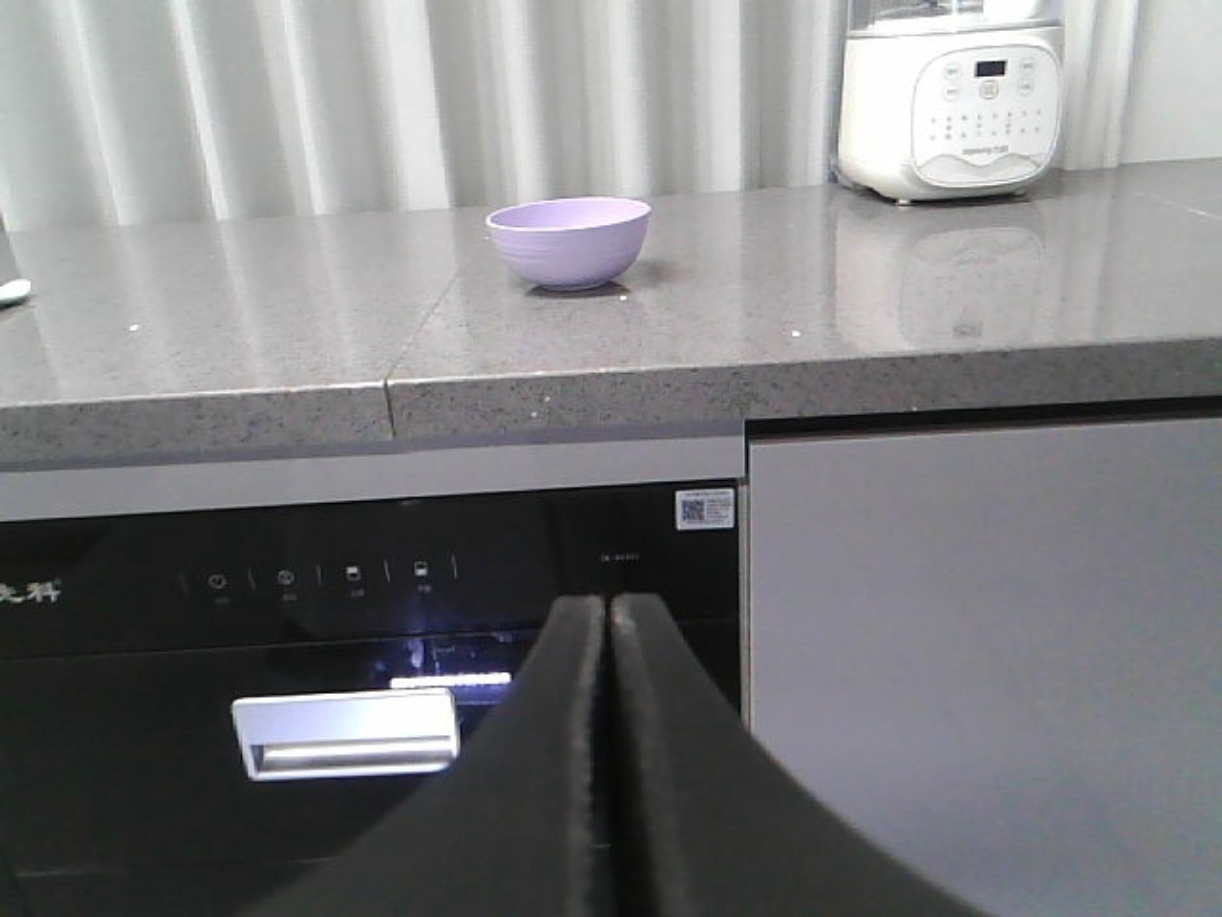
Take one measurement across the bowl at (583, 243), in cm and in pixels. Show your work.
Real size ≈ 11.4 cm
Edge pixels: (495, 243), (642, 243)
Size in the image = 642 - 495 = 147 px
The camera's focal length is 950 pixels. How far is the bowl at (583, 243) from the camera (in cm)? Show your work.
Depth = focal length * real size / size in the image = 950 * 11.4 / 147 = 73.7 cm
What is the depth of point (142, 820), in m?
0.740
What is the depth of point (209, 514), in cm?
63.4
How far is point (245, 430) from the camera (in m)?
0.594
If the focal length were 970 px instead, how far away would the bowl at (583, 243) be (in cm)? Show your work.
Depth = focal length * real size / size in the image = 970 * 11.4 / 147 = 75.2 cm
